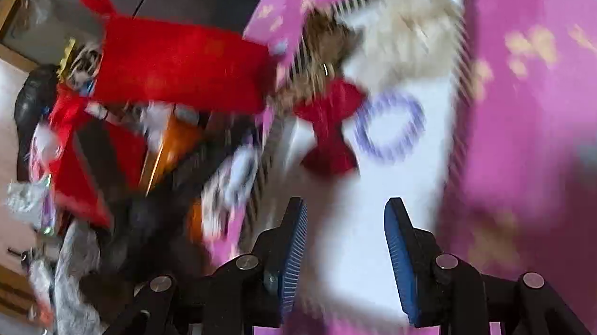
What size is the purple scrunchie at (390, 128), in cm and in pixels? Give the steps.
Physical span: about 6.5 cm
Edge pixels: (369, 154), (407, 95)
Span in pixels = sqrt((407 - 369)^2 + (154 - 95)^2) = 70 px
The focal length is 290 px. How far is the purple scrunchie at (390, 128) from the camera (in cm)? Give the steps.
Distance from the camera = focal length * physical span / span in pixels = 290 * 6.5 / 70 = 26.9 cm
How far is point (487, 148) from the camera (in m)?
0.196
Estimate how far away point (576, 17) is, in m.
0.166
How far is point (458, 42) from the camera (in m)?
0.212
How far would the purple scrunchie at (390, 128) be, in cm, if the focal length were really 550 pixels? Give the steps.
Distance from the camera = focal length * physical span / span in pixels = 550 * 6.5 / 70 = 51.1 cm
